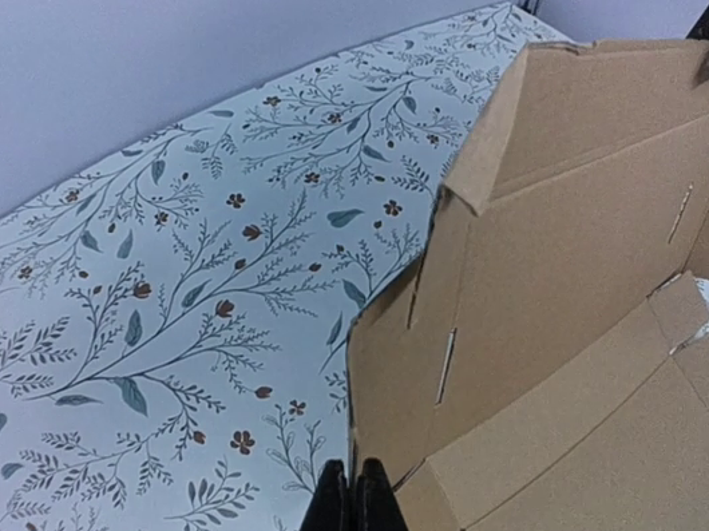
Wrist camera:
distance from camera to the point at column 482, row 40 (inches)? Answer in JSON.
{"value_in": 23.0}

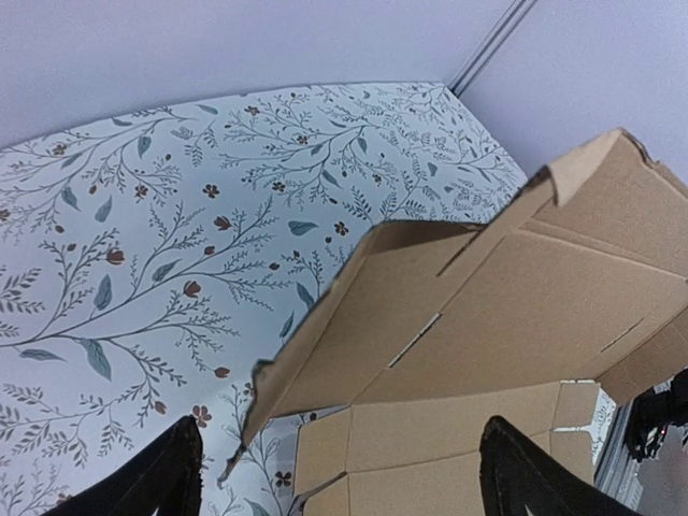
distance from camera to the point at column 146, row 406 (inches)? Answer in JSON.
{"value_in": 9.0}

